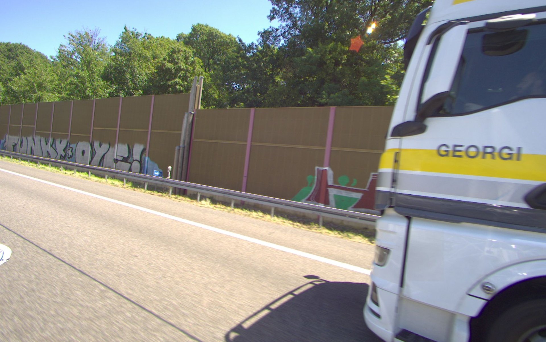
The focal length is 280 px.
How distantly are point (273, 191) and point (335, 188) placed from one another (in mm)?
2871

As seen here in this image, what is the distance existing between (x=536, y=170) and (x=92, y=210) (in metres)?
9.02

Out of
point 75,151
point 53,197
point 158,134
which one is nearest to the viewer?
point 53,197

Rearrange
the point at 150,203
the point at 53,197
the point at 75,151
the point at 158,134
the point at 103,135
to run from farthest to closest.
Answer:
the point at 75,151, the point at 103,135, the point at 158,134, the point at 150,203, the point at 53,197

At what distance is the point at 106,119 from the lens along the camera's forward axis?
2298 centimetres

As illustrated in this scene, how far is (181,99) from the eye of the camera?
18.3 meters

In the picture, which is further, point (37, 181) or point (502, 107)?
point (37, 181)

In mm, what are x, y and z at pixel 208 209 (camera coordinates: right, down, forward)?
(-2634, 1162, 11134)

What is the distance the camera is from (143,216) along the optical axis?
786 centimetres

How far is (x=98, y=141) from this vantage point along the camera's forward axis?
23435 mm

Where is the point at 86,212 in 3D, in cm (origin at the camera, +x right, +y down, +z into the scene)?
(-493, 85, 739)

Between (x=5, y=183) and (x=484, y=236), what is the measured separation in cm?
1458

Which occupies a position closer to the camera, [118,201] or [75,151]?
[118,201]

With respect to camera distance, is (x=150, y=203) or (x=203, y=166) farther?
(x=203, y=166)

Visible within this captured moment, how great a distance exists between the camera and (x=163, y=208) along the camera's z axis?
31.9 ft

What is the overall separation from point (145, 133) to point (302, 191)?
45.5 feet

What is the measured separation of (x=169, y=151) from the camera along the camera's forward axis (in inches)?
737

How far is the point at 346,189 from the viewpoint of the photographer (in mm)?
10915

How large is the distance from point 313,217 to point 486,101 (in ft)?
31.2

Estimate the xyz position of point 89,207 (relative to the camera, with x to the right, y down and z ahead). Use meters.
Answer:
(-5.27, 0.79, 7.99)

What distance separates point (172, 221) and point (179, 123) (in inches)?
481

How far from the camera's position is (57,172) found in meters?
18.9

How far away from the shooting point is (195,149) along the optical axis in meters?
15.4
